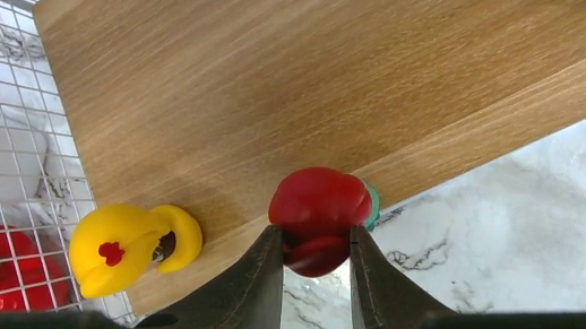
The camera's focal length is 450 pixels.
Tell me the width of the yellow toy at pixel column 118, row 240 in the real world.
roughly 28 millimetres
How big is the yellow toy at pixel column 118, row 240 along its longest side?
roughly 52 millimetres
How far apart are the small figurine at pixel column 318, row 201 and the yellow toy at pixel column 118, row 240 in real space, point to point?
roughly 85 millimetres
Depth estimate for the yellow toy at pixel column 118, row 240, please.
roughly 171 millimetres
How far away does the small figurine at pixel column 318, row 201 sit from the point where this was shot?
roughly 145 millimetres
